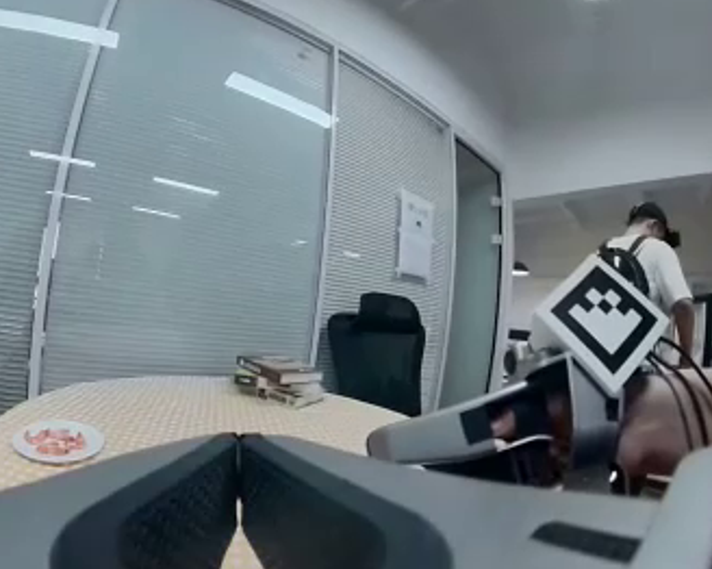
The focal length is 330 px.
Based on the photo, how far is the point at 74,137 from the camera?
0.74 meters

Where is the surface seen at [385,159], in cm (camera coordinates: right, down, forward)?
(18.6, -68.7, 183.7)

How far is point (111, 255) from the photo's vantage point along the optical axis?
0.85 meters

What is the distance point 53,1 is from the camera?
612 millimetres

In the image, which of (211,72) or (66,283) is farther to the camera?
(211,72)

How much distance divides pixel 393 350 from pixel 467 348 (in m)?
1.47

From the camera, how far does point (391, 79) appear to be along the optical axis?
1.88 meters

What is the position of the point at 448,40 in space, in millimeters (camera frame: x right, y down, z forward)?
(903, -1968, 2488)

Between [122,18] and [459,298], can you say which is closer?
[122,18]

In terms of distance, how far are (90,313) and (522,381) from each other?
3.639ft

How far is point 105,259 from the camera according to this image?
2.748 ft

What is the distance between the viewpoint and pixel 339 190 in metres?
1.58

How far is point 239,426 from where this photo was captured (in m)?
0.65

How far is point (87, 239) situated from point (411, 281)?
1.67 meters

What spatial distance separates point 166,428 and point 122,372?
1.702ft

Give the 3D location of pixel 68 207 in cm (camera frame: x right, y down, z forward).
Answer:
(-88.0, -25.5, 74.2)

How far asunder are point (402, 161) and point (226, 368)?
151.3 centimetres

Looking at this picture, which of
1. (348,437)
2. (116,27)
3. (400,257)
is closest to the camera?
(348,437)

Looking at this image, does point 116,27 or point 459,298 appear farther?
point 459,298

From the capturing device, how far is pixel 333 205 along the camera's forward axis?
1.55 m

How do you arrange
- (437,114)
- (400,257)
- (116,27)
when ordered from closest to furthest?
(116,27) → (400,257) → (437,114)

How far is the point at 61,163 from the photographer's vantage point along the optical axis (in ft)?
2.34

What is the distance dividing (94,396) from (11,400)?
1.486 ft
